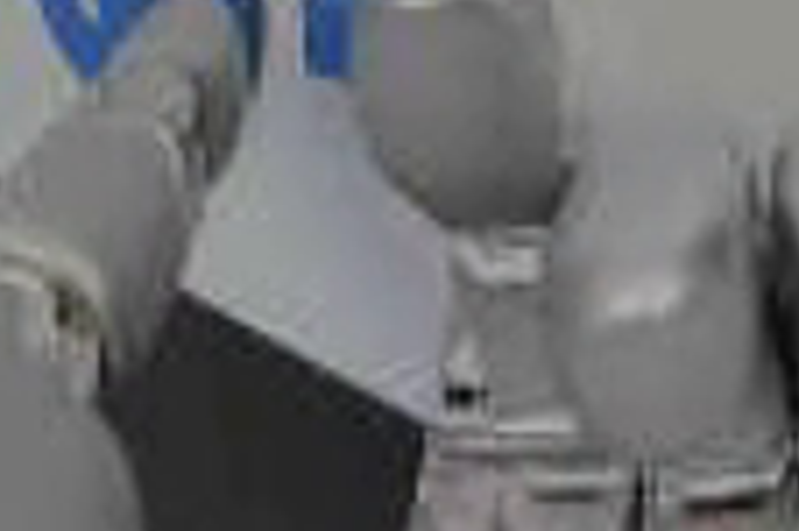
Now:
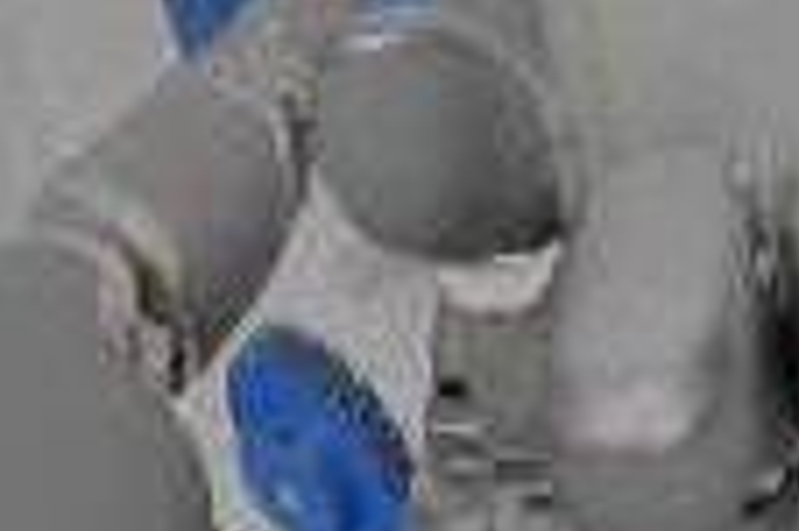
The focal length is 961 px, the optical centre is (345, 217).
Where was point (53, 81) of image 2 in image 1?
out of view
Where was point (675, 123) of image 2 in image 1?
out of view
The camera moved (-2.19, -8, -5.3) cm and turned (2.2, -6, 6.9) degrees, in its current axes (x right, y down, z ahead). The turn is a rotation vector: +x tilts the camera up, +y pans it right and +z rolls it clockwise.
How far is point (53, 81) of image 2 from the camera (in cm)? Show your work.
Match in image 1: out of view, so can't triangulate
Depth ≈ 25.9 cm
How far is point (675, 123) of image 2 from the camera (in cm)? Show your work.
Match in image 1: out of view, so can't triangulate
Depth ≈ 14.1 cm
